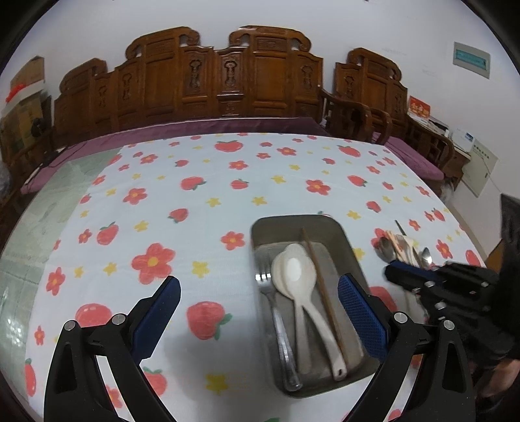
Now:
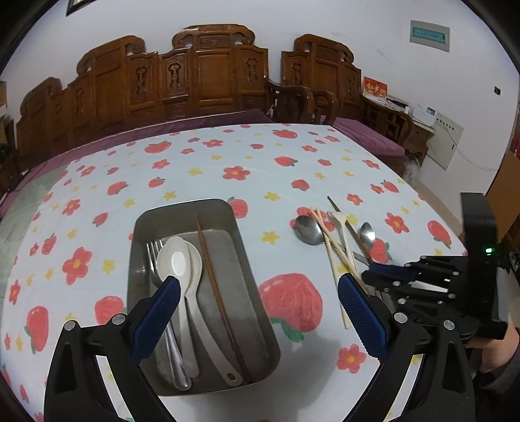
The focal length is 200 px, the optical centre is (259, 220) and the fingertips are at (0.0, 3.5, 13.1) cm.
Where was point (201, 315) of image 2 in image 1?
[321, 320]
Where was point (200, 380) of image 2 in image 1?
[311, 377]
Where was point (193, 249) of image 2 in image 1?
[308, 260]
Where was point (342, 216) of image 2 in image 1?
[408, 240]
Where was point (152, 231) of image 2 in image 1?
[259, 238]
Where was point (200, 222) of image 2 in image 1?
[307, 235]
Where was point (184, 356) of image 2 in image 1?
[299, 357]
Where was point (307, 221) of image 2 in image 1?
[385, 242]
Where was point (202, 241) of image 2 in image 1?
[312, 253]
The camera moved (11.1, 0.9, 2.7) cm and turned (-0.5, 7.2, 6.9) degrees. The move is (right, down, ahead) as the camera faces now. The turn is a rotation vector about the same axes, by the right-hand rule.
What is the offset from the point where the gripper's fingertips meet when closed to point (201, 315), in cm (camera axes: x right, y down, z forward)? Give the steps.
In image 1: (321, 320)
Lens distortion: too large to triangulate
Depth ≈ 17.5 cm
Right of the camera ≈ -5.7 cm
Down from the camera ≈ 9.3 cm
From the fingertips = (right, down, depth) − fingertips = (-5.7, 9.3, 17.5) − (0.0, 3.5, 13.1) = (-5.7, 5.8, 4.4) cm
If I closed now, would that point be between the fingertips? no
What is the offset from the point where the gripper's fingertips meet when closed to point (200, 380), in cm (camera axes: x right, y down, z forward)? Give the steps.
In image 1: (311, 377)
Lens distortion: too large to triangulate
Depth ≈ 14.2 cm
Right of the camera ≈ -5.7 cm
Down from the camera ≈ 15.5 cm
From the fingertips = (right, down, depth) − fingertips = (-5.7, 15.5, 14.2) − (0.0, 3.5, 13.1) = (-5.7, 12.0, 1.1) cm
If I closed now, would that point be between the fingertips? no
